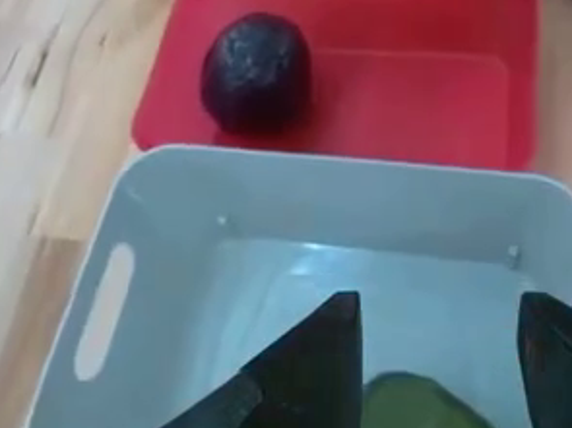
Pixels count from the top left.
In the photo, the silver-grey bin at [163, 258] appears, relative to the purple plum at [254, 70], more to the left.
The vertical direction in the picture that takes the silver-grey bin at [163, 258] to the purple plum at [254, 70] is up.
